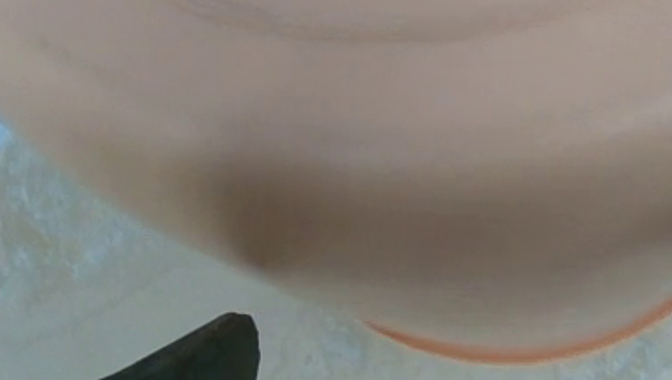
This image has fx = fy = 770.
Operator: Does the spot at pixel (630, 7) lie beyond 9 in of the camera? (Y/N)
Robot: N
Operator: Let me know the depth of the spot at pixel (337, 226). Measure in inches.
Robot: around 4.3 in
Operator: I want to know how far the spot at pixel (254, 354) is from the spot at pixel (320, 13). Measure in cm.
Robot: around 7.6 cm
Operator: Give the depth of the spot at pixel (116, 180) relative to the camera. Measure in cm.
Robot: around 11.9 cm
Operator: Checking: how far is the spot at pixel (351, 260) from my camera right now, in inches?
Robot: around 4.5 in
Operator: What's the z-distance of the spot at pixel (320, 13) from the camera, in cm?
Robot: around 10.1 cm
